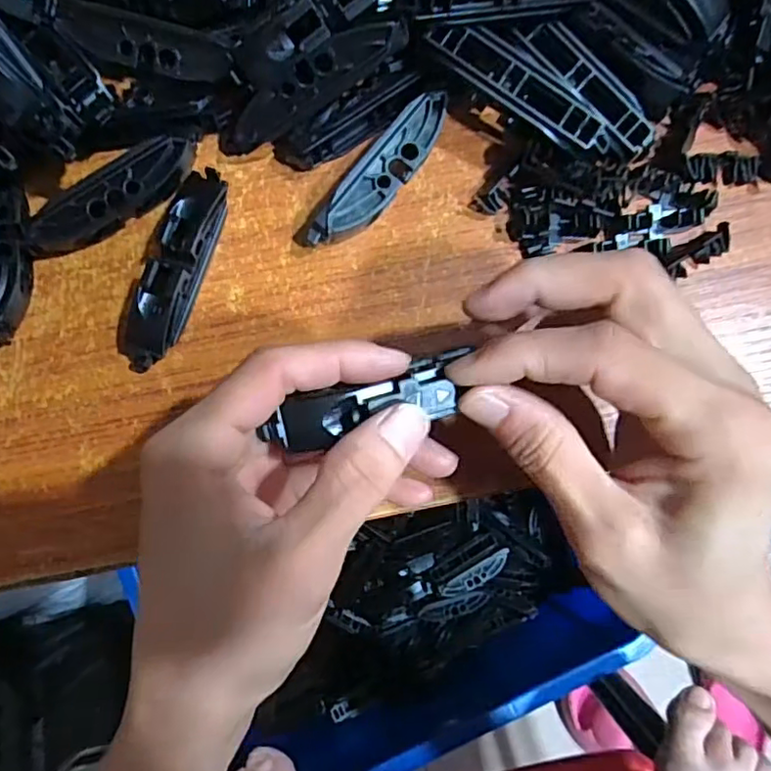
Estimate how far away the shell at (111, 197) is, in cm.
24.1
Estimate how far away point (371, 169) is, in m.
0.229
